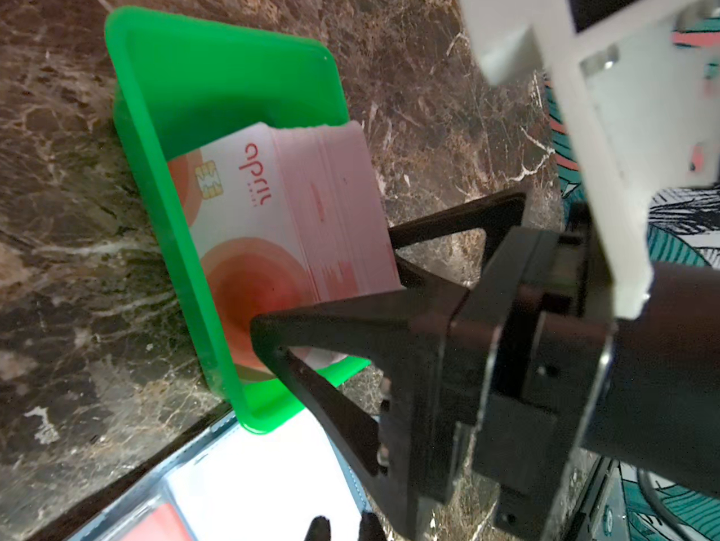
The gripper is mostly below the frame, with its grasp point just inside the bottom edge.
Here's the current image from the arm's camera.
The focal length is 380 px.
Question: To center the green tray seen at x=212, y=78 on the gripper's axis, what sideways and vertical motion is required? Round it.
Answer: Shift 2 in to the left and 4 in up.

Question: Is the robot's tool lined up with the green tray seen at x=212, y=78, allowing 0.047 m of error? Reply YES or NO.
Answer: NO

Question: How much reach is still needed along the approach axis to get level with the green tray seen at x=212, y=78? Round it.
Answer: 4 in or so.

